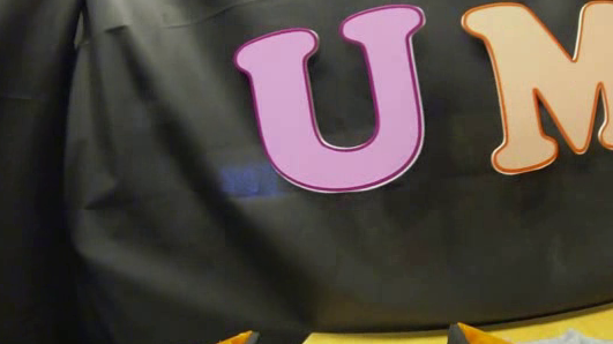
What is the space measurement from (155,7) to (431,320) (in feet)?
2.87

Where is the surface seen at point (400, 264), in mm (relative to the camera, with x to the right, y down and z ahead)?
(151, 175, 577)

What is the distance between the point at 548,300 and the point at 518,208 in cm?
20.3

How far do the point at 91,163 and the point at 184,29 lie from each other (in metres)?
0.34

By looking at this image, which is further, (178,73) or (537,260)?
(178,73)

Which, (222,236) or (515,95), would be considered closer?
(515,95)

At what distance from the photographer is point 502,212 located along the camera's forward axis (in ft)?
1.70

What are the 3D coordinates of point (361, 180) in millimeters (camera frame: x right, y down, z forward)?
(86, 15, 569)

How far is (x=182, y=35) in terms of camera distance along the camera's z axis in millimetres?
643

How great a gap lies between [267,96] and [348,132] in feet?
0.50

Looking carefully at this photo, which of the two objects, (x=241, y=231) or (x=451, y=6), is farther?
(x=241, y=231)

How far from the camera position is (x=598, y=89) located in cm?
44.5

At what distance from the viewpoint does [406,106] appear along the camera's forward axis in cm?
54.1

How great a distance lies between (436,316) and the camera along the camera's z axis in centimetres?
57.5

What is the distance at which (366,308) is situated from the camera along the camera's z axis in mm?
612

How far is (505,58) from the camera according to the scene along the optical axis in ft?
1.61

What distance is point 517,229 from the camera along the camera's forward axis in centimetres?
51.3

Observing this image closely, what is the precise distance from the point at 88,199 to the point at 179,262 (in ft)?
0.77

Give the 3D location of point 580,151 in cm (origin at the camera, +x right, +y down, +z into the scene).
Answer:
(42.8, -3.7, 46.6)

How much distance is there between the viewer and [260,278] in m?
0.65

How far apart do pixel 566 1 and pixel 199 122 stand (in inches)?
27.26
